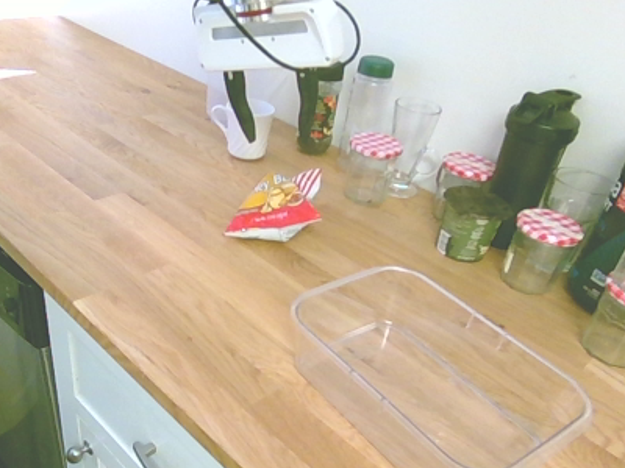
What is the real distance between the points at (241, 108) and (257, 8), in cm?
13.6
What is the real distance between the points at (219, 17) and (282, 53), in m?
0.097
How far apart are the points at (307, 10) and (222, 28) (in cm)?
12.8
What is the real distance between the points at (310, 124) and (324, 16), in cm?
13.8
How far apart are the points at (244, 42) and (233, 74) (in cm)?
4.9
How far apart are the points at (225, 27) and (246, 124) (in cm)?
12.4
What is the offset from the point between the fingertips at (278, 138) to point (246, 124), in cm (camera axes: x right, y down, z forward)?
-4.5, -2.1, 0.4
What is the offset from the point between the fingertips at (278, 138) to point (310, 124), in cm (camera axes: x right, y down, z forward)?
3.9, -0.8, -3.7
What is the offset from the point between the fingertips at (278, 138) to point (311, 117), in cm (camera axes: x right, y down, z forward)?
4.1, -1.6, -3.9
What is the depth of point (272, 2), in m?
0.715
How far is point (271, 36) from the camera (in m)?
0.736
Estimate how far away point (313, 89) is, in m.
0.765
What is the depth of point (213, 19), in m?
0.767
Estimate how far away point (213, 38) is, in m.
0.781
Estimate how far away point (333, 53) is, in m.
0.707
